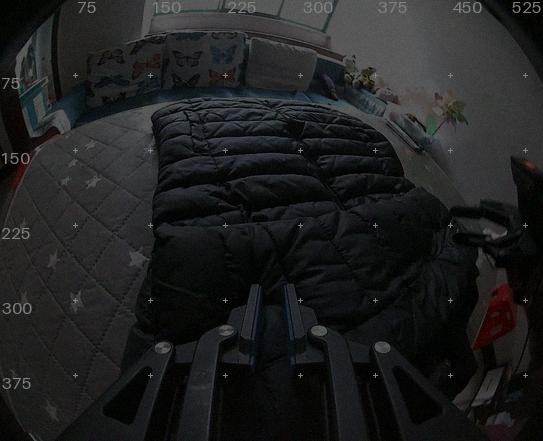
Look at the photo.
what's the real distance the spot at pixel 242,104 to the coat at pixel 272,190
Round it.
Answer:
23 centimeters
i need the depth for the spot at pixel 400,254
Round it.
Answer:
19 centimeters
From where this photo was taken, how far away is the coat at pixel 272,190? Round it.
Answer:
22 centimeters
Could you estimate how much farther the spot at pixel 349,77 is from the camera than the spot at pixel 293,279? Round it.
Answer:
158 centimeters
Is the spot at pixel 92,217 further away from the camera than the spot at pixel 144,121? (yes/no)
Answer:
no
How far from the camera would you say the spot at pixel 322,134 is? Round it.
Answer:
33 centimeters
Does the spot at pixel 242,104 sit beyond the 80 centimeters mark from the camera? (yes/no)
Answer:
no
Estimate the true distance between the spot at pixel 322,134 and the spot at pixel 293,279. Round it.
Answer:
28 centimeters
